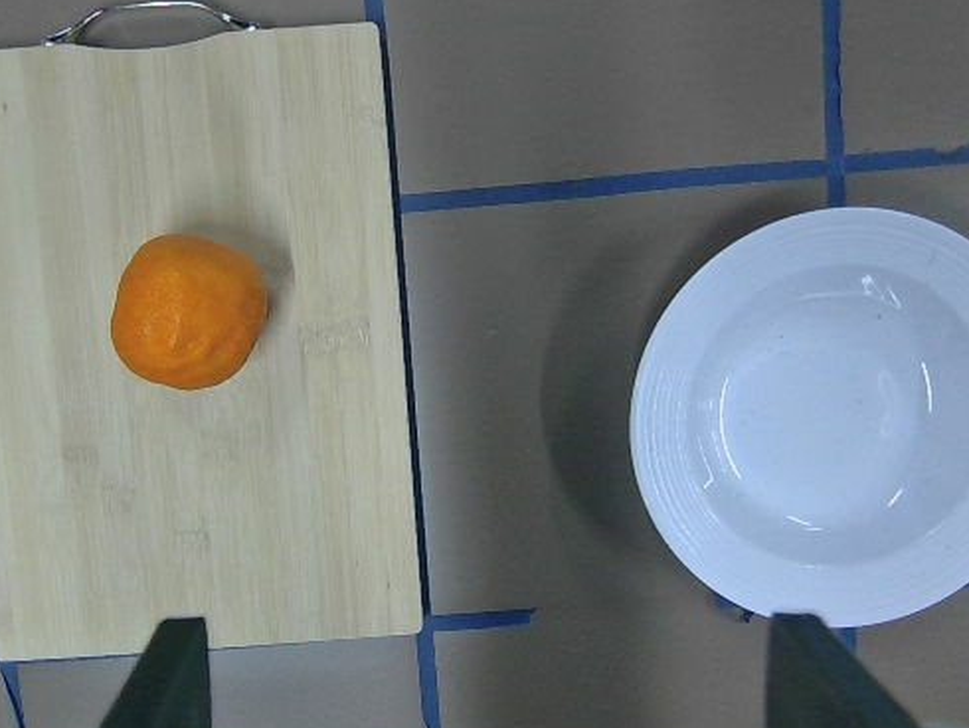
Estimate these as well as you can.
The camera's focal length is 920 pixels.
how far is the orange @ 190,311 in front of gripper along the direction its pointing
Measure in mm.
263 mm

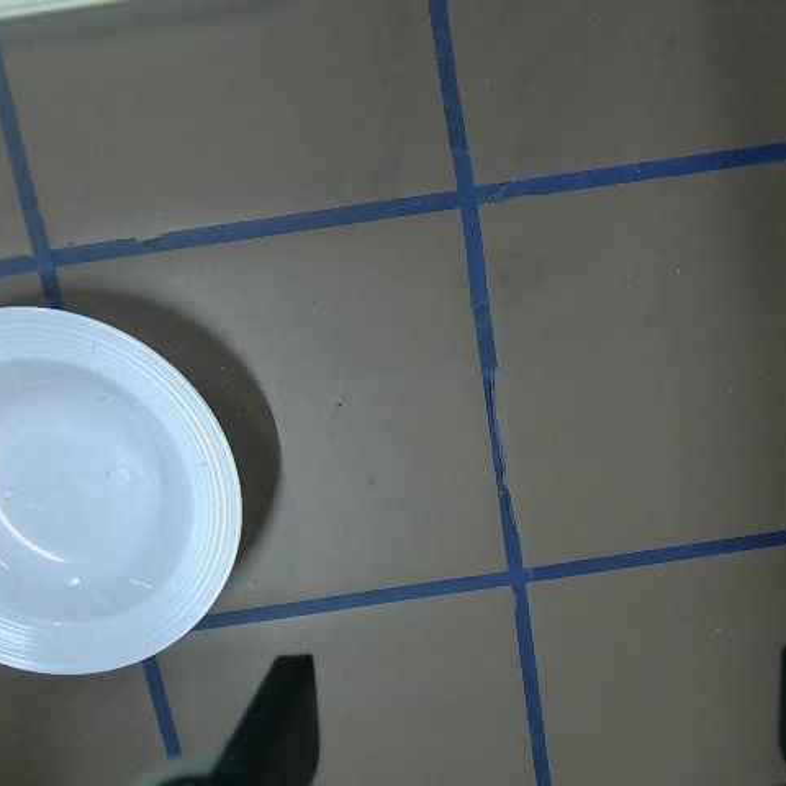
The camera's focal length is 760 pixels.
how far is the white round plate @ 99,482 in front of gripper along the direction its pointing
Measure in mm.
299 mm

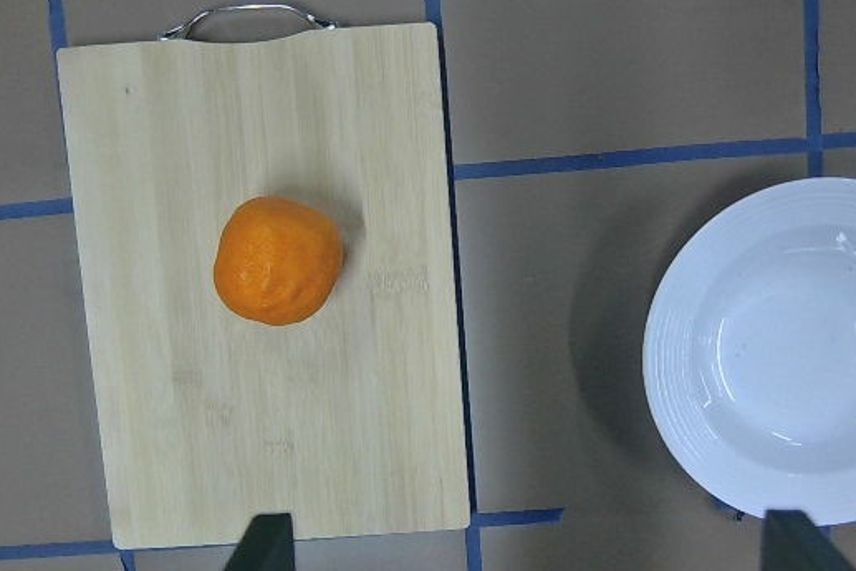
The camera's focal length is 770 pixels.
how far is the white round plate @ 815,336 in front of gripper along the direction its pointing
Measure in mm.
349 mm

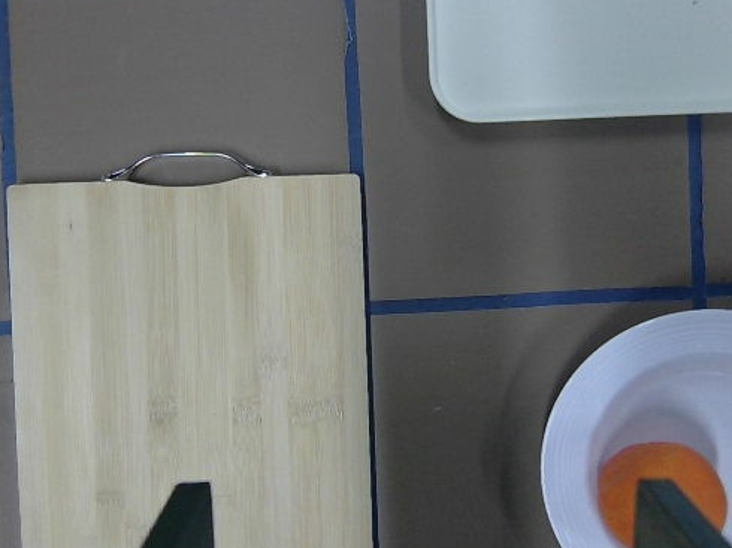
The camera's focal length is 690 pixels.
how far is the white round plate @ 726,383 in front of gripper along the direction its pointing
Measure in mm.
311 mm

